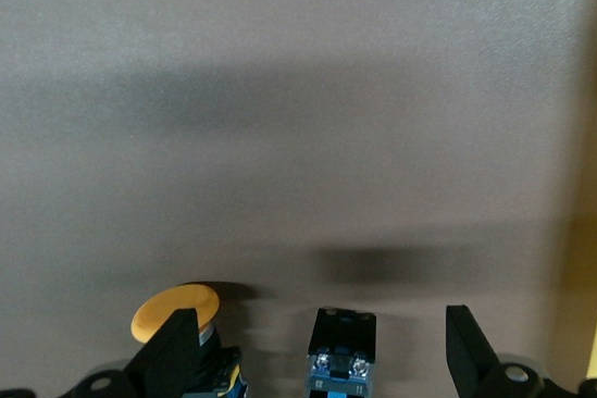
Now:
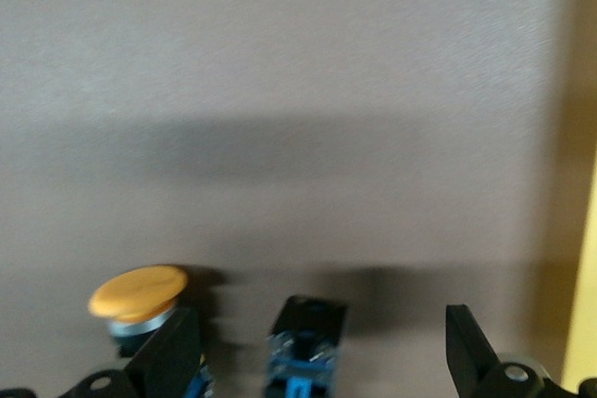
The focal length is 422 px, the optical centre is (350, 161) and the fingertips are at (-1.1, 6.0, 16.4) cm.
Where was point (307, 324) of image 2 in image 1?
[340, 339]
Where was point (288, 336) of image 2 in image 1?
[324, 353]
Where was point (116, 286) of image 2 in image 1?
[153, 308]
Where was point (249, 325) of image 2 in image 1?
[282, 334]
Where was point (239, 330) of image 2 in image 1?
[272, 339]
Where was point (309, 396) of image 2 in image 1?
out of view
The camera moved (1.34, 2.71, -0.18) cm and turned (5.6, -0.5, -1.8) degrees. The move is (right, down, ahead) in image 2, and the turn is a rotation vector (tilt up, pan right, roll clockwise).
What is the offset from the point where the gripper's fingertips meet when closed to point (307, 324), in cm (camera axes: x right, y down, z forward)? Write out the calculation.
Match in image 1: (340, 339)
Lens distortion: small
With the camera's turn undone = (340, 339) rotated by (-5.6, 0.5, 1.8) degrees = (337, 389)
Shift in y = 389 - 324 = 65 px
Pixels from centre = 389 - 161 = 228 px
Depth = (focal length * move down - pixels from centre * move ahead) / shift = (422 * 2.71 - 228 * (-0.18)) / 65 = (1143.62 - (-41.04)) / 65 = 1184.66 / 65 = 18.2 cm
Right of the camera = (x - centre x) * depth / focal length = (307 - 350) * 18.2 / 422 = -1.9 cm
Down from the camera = (y - centre y) * depth / focal length = (324 - 161) * 18.2 / 422 = 7.0 cm
Offset = (right, down, depth) - fingertips = (-1.9, 7.0, 18.2) - (-1.1, 6.0, 16.4) = (-0.8, 1.0, 1.8) cm
Between the fingers? no
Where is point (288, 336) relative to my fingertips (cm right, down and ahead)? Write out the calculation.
Match in image 1: (324, 353)
Lens distortion: small
With the camera's turn undone = (324, 353) rotated by (-5.6, 0.5, 1.8) degrees = (319, 404)
Shift in y = 404 - 336 = 68 px
Pixels from centre = 404 - 161 = 243 px
Depth = (focal length * move down - pixels from centre * move ahead) / shift = (422 * 2.71 - 243 * (-0.18)) / 68 = (1143.62 - (-43.74)) / 68 = 1187.36 / 68 = 17.5 cm
Right of the camera = (x - centre x) * depth / focal length = (288 - 350) * 17.5 / 422 = -2.6 cm
Down from the camera = (y - centre y) * depth / focal length = (336 - 161) * 17.5 / 422 = 7.3 cm
Offset = (right, down, depth) - fingertips = (-2.6, 7.3, 17.5) - (-1.1, 6.0, 16.4) = (-1.5, 1.3, 1.1) cm
Between the fingers? maybe
